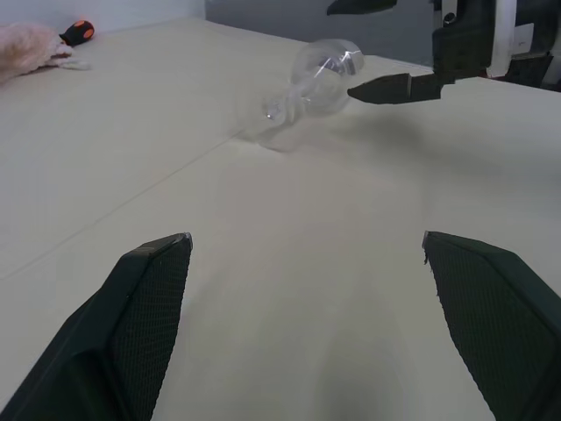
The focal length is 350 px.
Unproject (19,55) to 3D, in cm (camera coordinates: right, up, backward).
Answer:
(-28.8, 17.6, -38.2)

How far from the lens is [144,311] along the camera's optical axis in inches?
2.70

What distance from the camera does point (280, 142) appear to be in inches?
12.14

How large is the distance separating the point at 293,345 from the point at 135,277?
106 millimetres

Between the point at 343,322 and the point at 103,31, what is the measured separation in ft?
2.085

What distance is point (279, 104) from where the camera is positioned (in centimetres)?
28.8

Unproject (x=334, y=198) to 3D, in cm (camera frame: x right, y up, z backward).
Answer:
(4.0, 1.0, -25.0)

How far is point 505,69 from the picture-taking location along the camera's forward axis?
0.224m

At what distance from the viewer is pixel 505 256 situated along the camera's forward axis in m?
0.074

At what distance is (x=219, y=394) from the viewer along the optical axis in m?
0.133

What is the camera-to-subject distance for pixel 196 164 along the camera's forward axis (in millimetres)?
274

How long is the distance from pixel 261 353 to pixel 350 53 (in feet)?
0.920

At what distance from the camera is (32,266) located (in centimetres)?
18.4

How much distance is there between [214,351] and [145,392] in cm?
8.6

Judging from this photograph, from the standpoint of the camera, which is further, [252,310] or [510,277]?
[252,310]

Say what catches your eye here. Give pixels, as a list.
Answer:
- wine glass [321,74]

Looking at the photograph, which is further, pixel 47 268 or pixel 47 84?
pixel 47 84

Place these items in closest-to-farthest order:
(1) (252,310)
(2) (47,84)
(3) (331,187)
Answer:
(1) (252,310)
(3) (331,187)
(2) (47,84)
